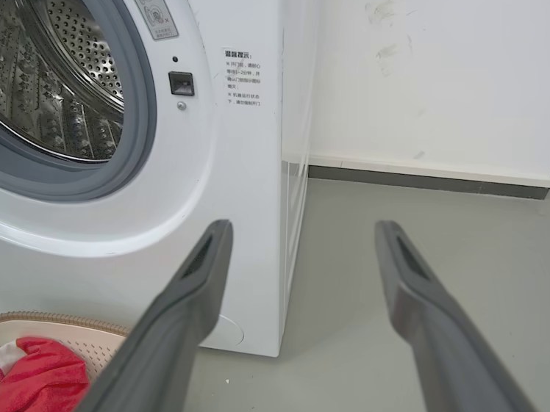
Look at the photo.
How far off is point (406,30) from the jersey located at (20,404) in millimetres? Return JSON.
Answer: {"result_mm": 972}
How far off is point (418,97) from point (328,279) in millimetres? Return JSON.
Answer: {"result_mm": 504}
How far off is point (443,240) from point (530,339) in millimetres? Return JSON.
Answer: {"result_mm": 285}
How far off is point (448,157) from point (230,0) in millimetres? Return JSON.
Answer: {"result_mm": 847}
